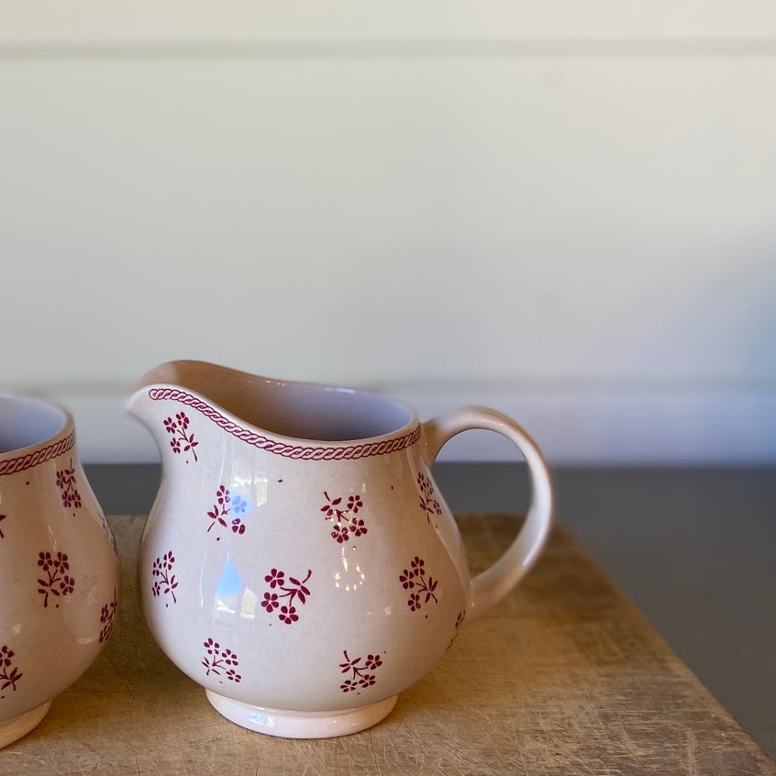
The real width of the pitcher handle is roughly 0.040 meters.
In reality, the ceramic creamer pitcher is 0.115 meters wide.
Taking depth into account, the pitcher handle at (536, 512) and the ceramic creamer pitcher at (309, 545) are 0.093 meters apart.
